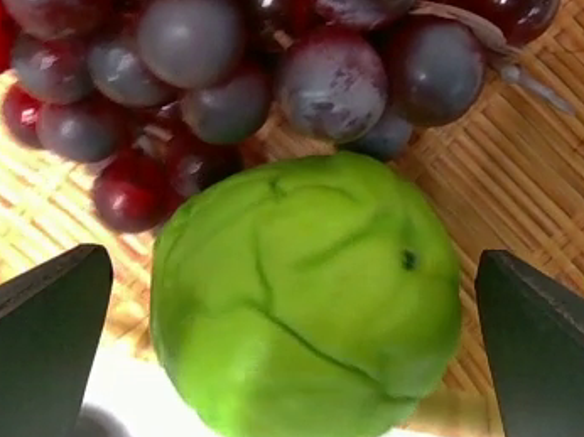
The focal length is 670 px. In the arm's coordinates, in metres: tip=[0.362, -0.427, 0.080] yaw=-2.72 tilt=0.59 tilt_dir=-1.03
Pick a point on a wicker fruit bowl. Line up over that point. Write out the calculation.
Wicker fruit bowl: pixel (567, 189)
Where the gripper would land: (289, 263)
Error right in the picture ~ 0.067 m
Error up in the picture ~ 0.012 m
Picture right, in the arm's axes = (cos(yaw), sin(yaw)) = (cos(-2.72), sin(-2.72)) = (-0.912, -0.409)
Picture up, in the arm's axes = (-sin(yaw), cos(yaw)) = (0.409, -0.912)
Move = error right * picture right + error up * picture up = 0.067 * (-0.912, -0.409) + 0.012 * (0.409, -0.912) = (-0.056, -0.038) m
Target = tip + move = (0.362, -0.427) + (-0.056, -0.038) = (0.306, -0.465) m
Distance to move = sqrt((-0.056)**2 + (-0.038)**2) = 0.068 m
Already lined up (within 0.02 m)? 0.068 >= 0.02, so no
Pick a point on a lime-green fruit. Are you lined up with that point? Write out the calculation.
Lime-green fruit: pixel (304, 301)
Where the gripper would land: (289, 263)
Error right in the picture ~ 0.007 m
Error up in the picture ~ 0.005 m (as if seen from straight overhead; perspective puts the point's pixel below the landing spot)
Picture right, in the arm's axes = (cos(yaw), sin(yaw)) = (cos(-2.72), sin(-2.72)) = (-0.912, -0.409)
Picture up, in the arm's axes = (-sin(yaw), cos(yaw)) = (0.409, -0.912)
Move = error right * picture right + error up * picture up = 0.007 * (-0.912, -0.409) + 0.005 * (0.409, -0.912) = (-0.004, -0.007) m
Target = tip + move = (0.362, -0.427) + (-0.004, -0.007) = (0.358, -0.434) m
Distance to move = sqrt((-0.004)**2 + (-0.007)**2) = 0.008 m
Lined up (within 0.02 m)? 0.008 < 0.02, so yes
